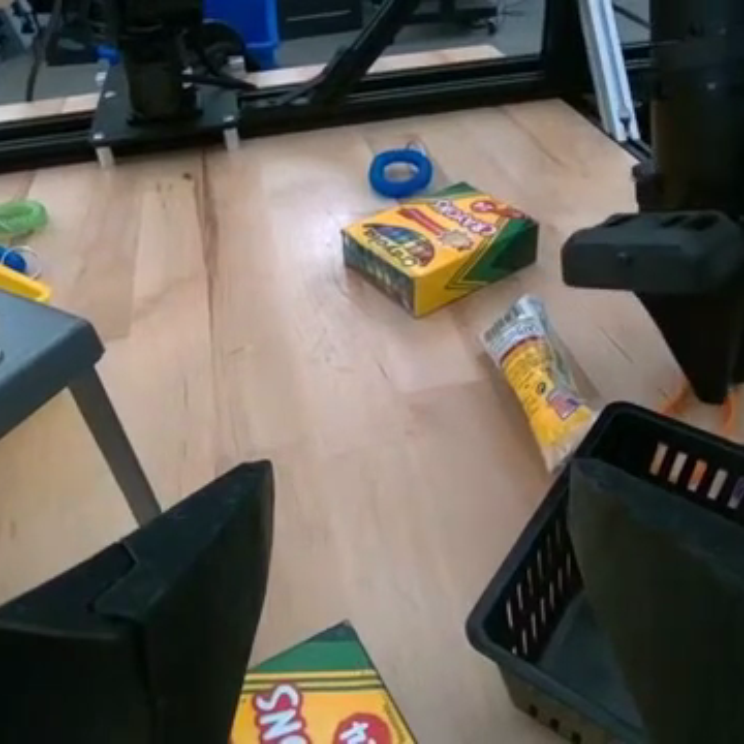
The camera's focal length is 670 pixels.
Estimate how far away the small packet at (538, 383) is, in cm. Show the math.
Physical size ≈ 3.0 cm
Edges: (515, 396), (571, 366)
Apparent size = √((571 − 515)² + (396 − 366)²) = 64 px
Distance from the camera = focal length × physical size ÷ apparent size = 670 × 3.0 ÷ 64 = 31.4 cm
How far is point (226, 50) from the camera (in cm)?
64.8
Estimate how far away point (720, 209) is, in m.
0.267
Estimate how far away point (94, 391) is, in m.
0.174
